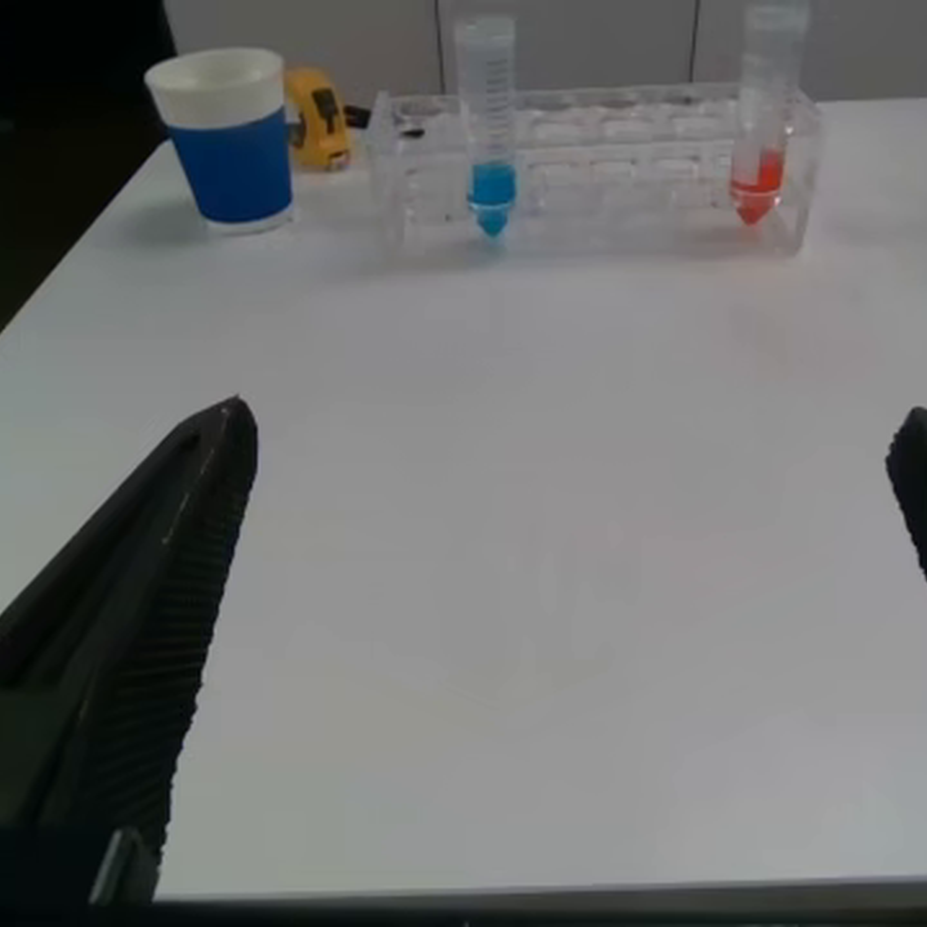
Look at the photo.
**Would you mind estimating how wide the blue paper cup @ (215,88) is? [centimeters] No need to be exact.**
6

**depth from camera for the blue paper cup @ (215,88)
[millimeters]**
451

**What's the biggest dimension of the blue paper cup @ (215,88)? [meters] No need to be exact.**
0.11

